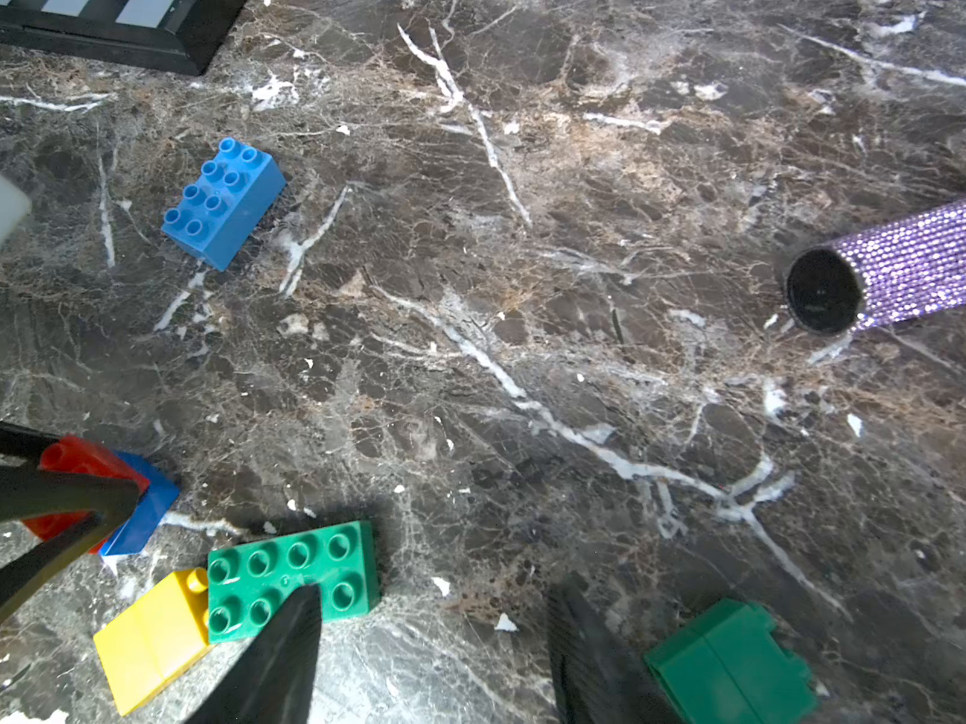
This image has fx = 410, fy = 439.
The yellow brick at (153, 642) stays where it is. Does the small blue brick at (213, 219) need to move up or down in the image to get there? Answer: Down
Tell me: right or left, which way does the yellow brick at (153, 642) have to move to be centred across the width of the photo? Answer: Right
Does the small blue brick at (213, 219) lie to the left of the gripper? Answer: Yep
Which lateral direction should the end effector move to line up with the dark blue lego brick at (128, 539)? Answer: Left
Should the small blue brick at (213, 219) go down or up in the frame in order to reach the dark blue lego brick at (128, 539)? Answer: Down
